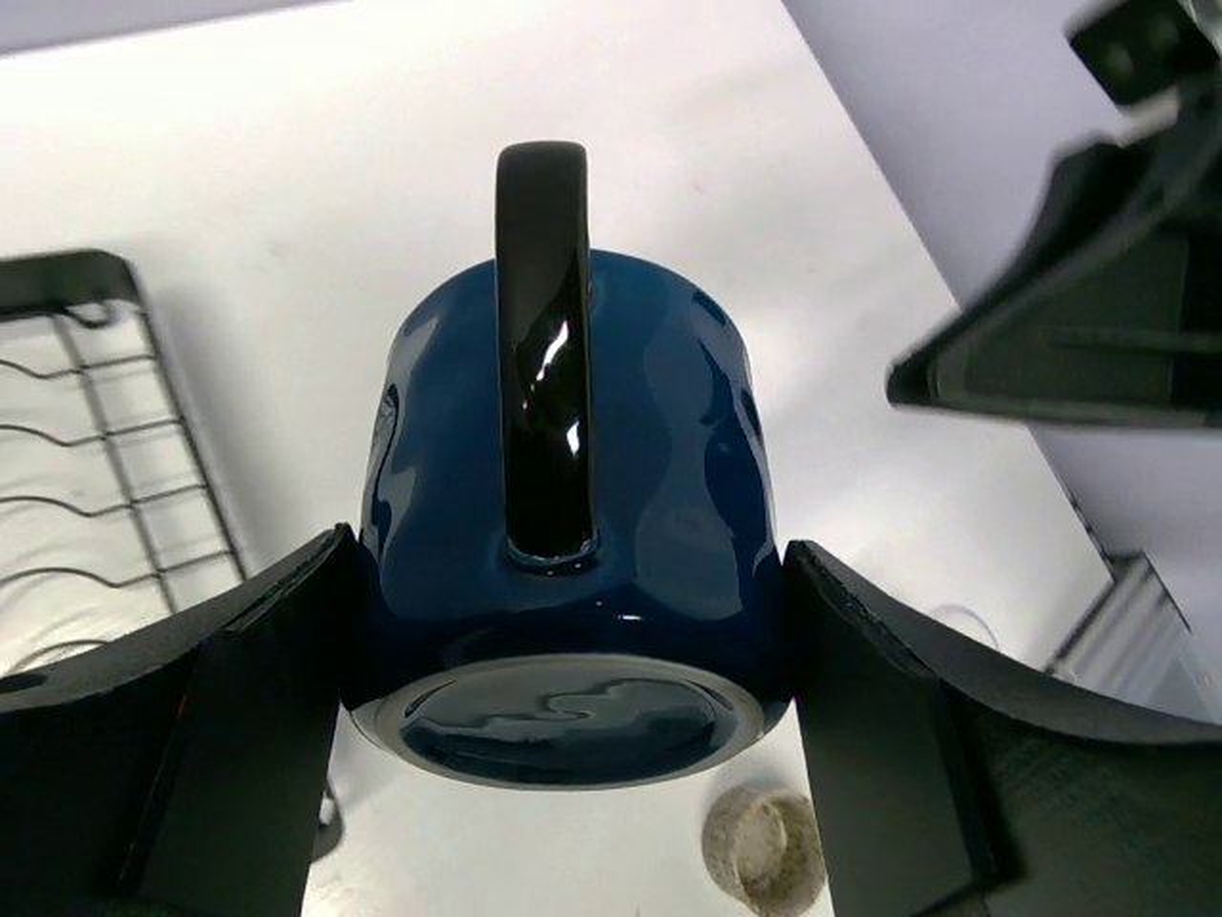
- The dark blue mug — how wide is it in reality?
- 7 centimeters.
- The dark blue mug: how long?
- 11 centimeters.
